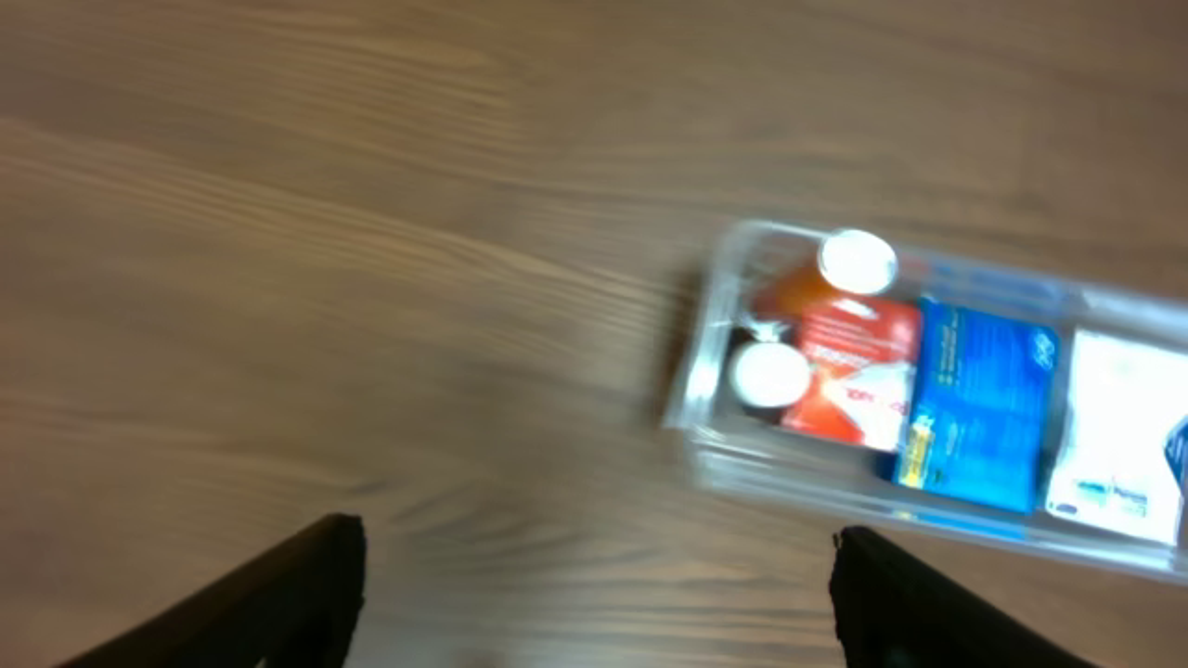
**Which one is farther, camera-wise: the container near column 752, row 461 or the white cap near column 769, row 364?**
The container.

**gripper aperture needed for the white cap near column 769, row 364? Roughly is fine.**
About 4 centimeters.

